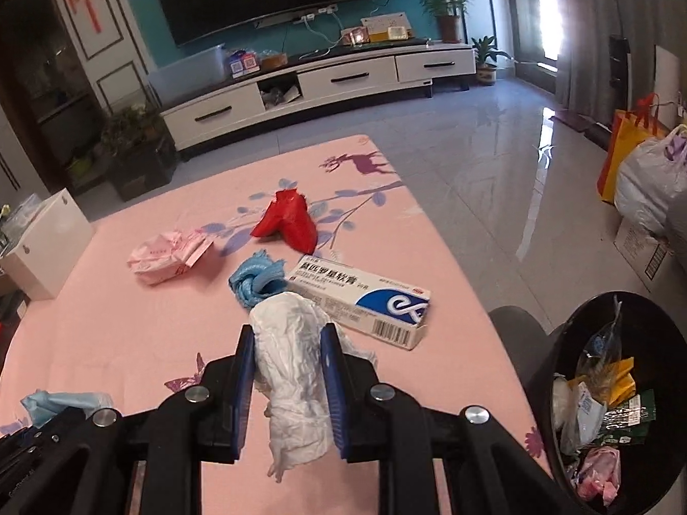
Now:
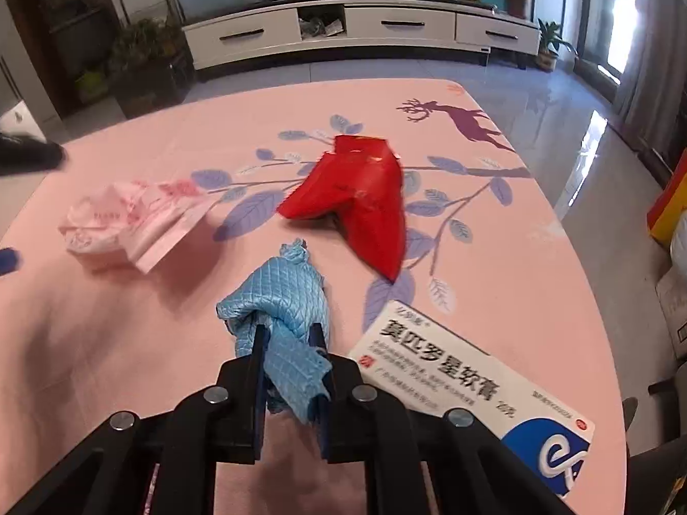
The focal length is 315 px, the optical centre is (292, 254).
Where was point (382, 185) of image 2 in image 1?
[295, 210]
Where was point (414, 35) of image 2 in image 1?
[362, 86]
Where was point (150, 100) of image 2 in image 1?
[142, 182]
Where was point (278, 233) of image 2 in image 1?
[253, 247]
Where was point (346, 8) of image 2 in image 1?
[298, 74]
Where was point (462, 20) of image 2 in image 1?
[401, 60]
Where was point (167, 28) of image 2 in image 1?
[146, 114]
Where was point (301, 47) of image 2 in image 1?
[266, 117]
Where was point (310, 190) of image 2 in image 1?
[264, 221]
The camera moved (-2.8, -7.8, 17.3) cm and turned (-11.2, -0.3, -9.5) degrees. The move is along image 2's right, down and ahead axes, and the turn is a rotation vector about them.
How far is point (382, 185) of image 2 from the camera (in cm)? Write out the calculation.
Match in image 1: (295, 210)
Lens distortion: small
Corrected for the turn = (295, 210) rotated by (11.2, 0.3, 9.5) degrees = (310, 146)
Disparity in x = 310 − 382 = -72 px
Pixels from centre = 310 − 292 = 18 px
Depth = (focal length × move right − pixels from centre × move ahead) ÷ disparity = (315 × (-2.8) − 18 × 17.3) ÷ (-72) = (-882 − 311.4) ÷ (-72) = -1193.4 ÷ (-72) = 16.6 cm
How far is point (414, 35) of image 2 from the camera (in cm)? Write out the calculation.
Match in image 1: (362, 86)
Lens distortion: too large to triangulate
Estimated depth ≈ 126.5 cm
